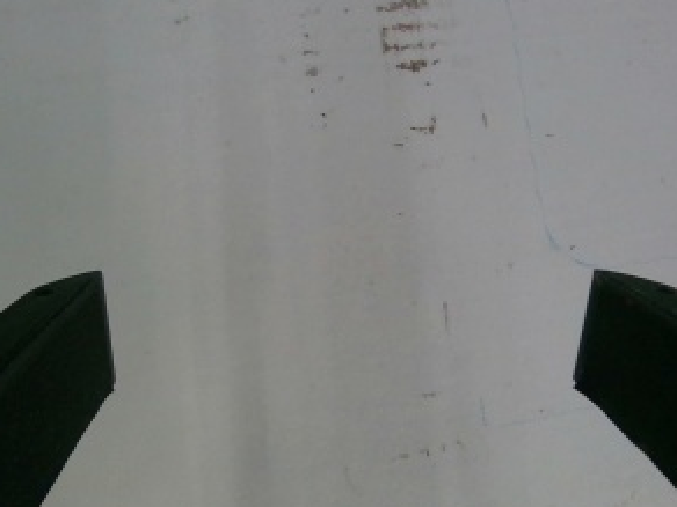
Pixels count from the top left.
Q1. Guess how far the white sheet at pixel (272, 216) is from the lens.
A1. From where the picture was taken, the white sheet at pixel (272, 216) is about 24.2 cm away.

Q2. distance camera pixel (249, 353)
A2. In camera coordinates, pixel (249, 353) has a depth of 23.3 cm.

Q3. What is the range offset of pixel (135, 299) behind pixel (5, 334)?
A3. Subtracting the depth of pixel (5, 334) from that of pixel (135, 299) gives 15.4 cm.

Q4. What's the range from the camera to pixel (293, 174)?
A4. The range from the camera to pixel (293, 174) is 24.7 cm.

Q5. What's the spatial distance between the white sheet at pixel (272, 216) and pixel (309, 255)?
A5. The 3D distance between the white sheet at pixel (272, 216) and pixel (309, 255) comes to 2.6 cm.

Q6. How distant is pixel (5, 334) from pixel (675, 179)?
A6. Measured in 3D, the distance from pixel (675, 179) to pixel (5, 334) is 34.0 cm.

